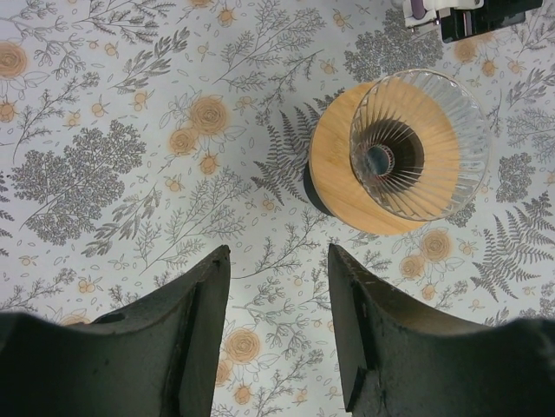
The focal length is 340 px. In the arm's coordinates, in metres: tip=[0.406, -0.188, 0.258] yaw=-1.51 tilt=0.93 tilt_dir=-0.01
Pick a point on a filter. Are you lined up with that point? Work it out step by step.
Filter: pixel (421, 135)
Going straight down, the gripper lands at: (261, 239)
Offset right in the picture ≈ 0.121 m
Offset up in the picture ≈ 0.084 m
Picture right, in the arm's axes = (cos(yaw), sin(yaw)) = (cos(-1.51), sin(-1.51)) = (0.061, -0.998)
Picture up, in the arm's axes = (-sin(yaw), cos(yaw)) = (0.998, 0.061)
Move = offset right · picture right + offset up · picture up = 0.121 · (0.061, -0.998) + 0.084 · (0.998, 0.061) = (0.091, -0.116) m
Target = tip + move = (0.406, -0.188) + (0.091, -0.116) = (0.497, -0.304) m
Length of the move = √(0.091² + (-0.116)²) = 0.147 m
Lined up (within 0.02 m)? 0.147 ≥ 0.02, so no
